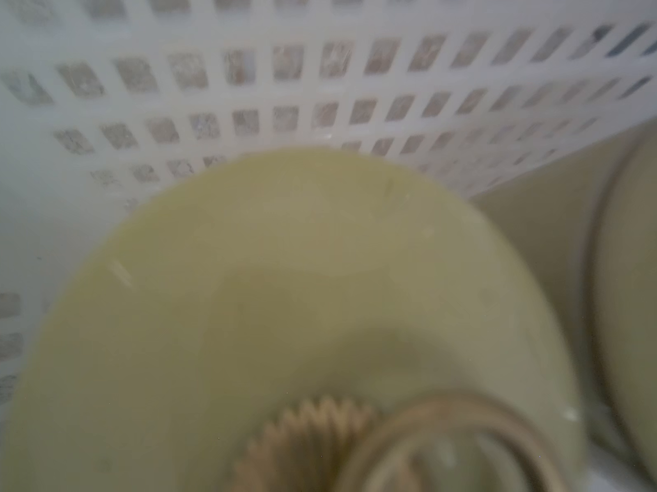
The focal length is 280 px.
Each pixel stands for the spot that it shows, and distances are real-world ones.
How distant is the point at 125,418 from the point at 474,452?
0.070 m

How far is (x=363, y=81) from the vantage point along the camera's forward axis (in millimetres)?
81

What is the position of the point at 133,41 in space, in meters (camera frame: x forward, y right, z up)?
(0.061, -0.046, 0.045)

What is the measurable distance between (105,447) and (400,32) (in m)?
0.111

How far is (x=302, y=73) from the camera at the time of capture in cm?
7.4

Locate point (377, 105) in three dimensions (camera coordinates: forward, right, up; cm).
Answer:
(8.8, 1.4, 4.0)

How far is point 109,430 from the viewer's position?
4.9 centimetres

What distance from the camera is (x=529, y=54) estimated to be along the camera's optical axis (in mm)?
91

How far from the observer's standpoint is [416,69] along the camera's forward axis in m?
0.085

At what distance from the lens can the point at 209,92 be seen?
71mm

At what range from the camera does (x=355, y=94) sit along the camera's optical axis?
3.25 inches

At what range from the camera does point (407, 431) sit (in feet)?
0.177

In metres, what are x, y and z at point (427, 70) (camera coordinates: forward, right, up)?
(0.085, 0.028, 0.047)

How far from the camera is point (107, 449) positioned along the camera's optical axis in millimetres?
48
